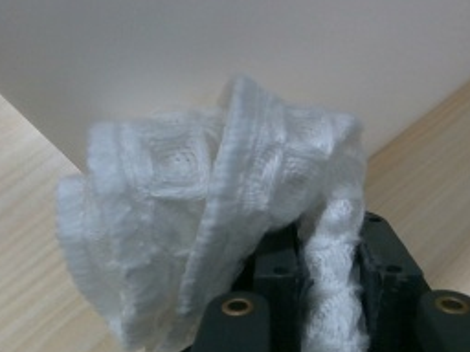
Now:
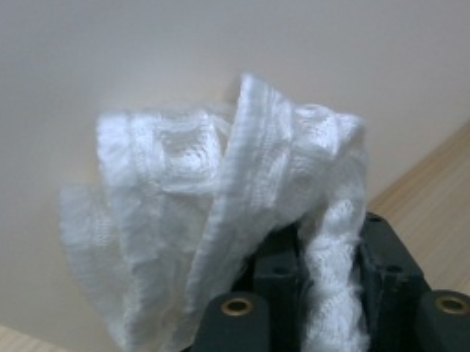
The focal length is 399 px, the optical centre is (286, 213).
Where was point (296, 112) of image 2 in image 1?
moved
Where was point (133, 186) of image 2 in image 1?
moved
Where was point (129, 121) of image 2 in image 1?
moved
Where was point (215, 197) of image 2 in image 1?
moved
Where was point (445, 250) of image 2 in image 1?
out of view
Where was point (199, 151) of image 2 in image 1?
moved
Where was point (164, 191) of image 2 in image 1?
moved
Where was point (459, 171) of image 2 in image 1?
out of view
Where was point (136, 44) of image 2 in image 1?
out of view
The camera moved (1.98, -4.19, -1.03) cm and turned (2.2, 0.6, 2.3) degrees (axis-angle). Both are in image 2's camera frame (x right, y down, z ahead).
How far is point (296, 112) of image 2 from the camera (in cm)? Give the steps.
Same point in image 1: it moved, so can't triangulate
Depth by eye ≈ 8.3 cm
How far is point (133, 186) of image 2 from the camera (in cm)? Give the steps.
Same point in image 1: it moved, so can't triangulate
Depth by eye ≈ 7.1 cm
